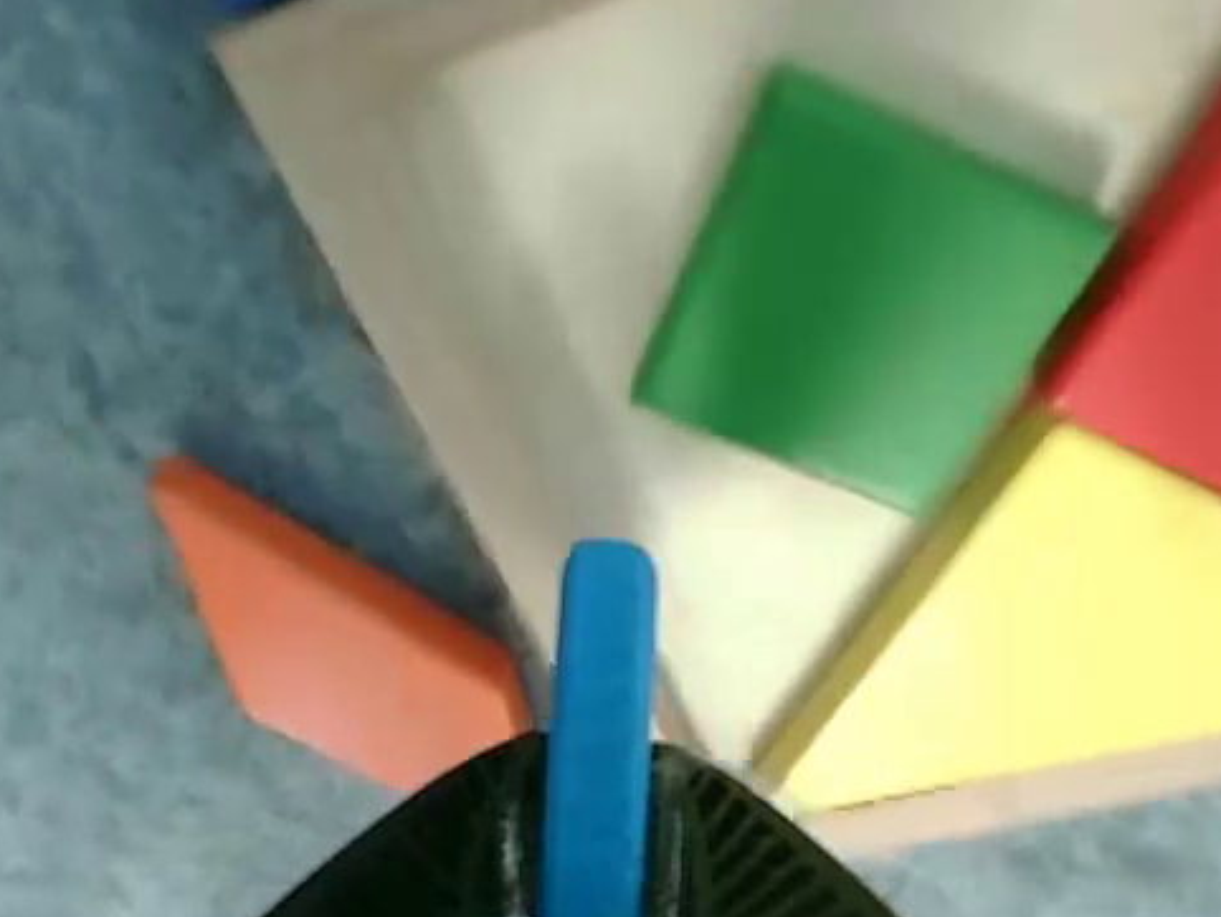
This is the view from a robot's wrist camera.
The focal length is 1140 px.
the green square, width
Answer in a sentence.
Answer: The width of the green square is 3.7cm.
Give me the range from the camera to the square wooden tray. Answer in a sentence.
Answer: The square wooden tray sits 11.6cm from the camera.
